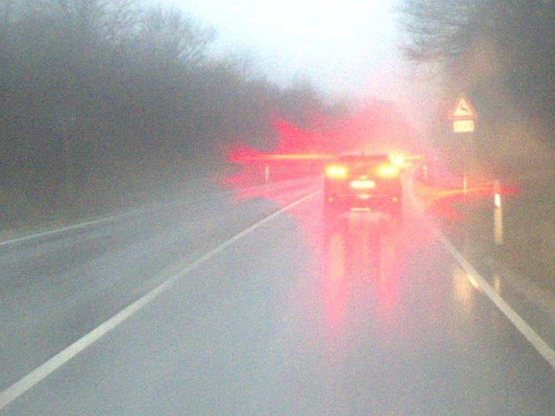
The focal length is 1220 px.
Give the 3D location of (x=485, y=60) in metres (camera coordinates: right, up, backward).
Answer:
(6.01, 4.06, -34.90)

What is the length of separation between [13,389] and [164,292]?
5.51 metres

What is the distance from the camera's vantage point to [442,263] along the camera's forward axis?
116ft

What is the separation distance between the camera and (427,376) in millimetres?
35170

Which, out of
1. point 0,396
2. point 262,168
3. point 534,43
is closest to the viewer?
point 0,396

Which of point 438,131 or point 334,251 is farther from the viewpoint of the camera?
point 438,131

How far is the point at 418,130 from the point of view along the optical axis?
35.4m

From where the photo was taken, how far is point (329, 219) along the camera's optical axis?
2603 centimetres

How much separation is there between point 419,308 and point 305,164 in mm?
10393

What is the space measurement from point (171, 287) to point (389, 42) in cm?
2174

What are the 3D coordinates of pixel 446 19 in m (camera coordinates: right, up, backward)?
(4.87, 5.18, -34.87)

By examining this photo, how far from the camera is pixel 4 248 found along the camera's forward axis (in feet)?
72.1

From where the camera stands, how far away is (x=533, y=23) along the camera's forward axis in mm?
34554

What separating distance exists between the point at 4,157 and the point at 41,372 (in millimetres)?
13908

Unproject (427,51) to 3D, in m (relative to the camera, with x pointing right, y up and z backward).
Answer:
(4.34, 4.31, -35.09)

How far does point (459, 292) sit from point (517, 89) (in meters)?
5.85

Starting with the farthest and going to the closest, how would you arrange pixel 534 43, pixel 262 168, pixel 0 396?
1. pixel 262 168
2. pixel 534 43
3. pixel 0 396

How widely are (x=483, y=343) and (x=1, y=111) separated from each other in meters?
21.4

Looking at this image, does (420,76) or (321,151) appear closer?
(321,151)

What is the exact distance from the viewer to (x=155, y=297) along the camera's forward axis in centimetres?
1307

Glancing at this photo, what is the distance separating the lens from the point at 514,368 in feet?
114

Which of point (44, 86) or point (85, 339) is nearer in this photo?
point (85, 339)

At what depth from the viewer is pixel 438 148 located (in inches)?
1387
